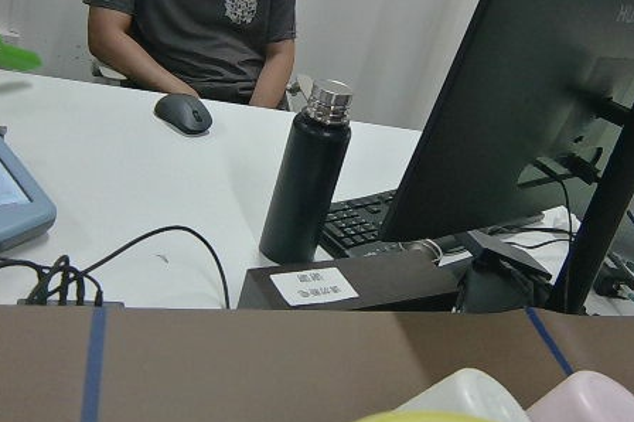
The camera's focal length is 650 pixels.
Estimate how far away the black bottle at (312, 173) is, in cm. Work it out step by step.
Physical size ≈ 6.5 cm
Edge pixels: (281, 164), (336, 180)
Size in the image = √((336 − 281)² + (180 − 164)²) = 57 px
Depth = focal length × physical size ÷ size in the image = 650 × 6.5 ÷ 57 = 74.1 cm
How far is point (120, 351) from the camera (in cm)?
46.3
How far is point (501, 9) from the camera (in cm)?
55.1
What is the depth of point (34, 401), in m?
0.408
